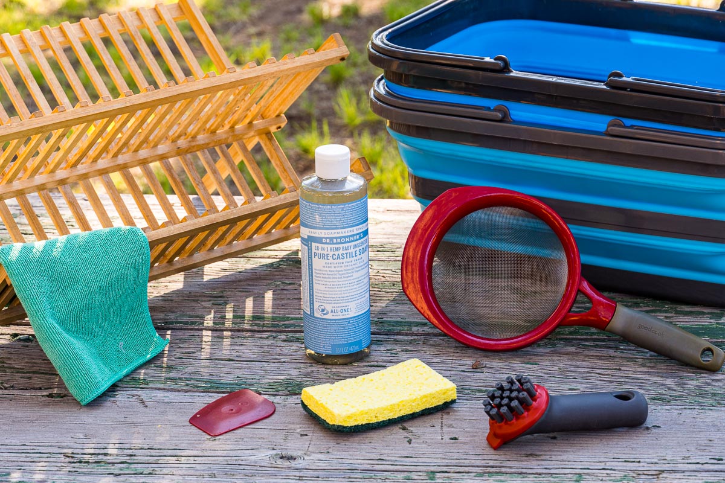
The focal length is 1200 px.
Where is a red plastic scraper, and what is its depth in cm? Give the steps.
Position in the image: (232, 412)
Opposite edges: (188, 421), (272, 402)
Span in pixels = sqrt((272 - 188)^2 + (421 - 402)^2) = 86 px
True span: about 6.8 cm
Distance = focal length * true span / span in pixels = 1200 * 6.8 / 86 = 94.9 cm
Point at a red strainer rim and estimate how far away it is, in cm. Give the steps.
Position in the image: (436, 232)
Opposite edges: (406, 241), (579, 284)
Span in pixels = sqrt((579 - 406)^2 + (284 - 241)^2) = 178 px
True span: about 15.1 cm
Distance = focal length * true span / span in pixels = 1200 * 15.1 / 178 = 101.8 cm
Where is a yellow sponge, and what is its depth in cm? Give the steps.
Position in the image: (379, 396)
Opposite edges: (305, 410), (454, 385)
Span in pixels = sqrt((454 - 305)^2 + (410 - 385)^2) = 151 px
True span: about 11.9 cm
Distance = focal length * true span / span in pixels = 1200 * 11.9 / 151 = 94.6 cm
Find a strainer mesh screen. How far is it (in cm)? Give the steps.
Position in the image: (499, 273)
Opposite edges: (438, 302), (560, 243)
Span in pixels = sqrt((560 - 438)^2 + (302 - 243)^2) = 136 px
True span: about 11.7 cm
Distance = focal length * true span / span in pixels = 1200 * 11.7 / 136 = 103.2 cm
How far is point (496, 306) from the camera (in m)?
1.03
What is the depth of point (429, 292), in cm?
102.7
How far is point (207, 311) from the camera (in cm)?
110.8
